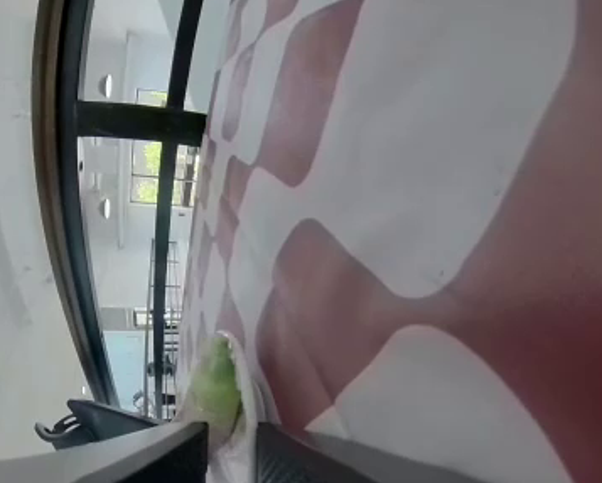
Camera distance of the point at (226,308), in cm? No need to be exact.

20 cm

Quick one: depth of the point at (272,277), in cm? No need to be exact.

13 cm

Is it the point at (10,333) or the point at (351,245) that's farther from the camera?

the point at (10,333)

If you measured from the camera, how much farther would the point at (71,201) be than the point at (326,299), in cm? No need to be exact.

29 cm

More than 18 cm between the camera and the point at (331,441)?

no

distance the point at (226,308) and the point at (71,201)
Measure in cm. No need to be exact.

44 cm

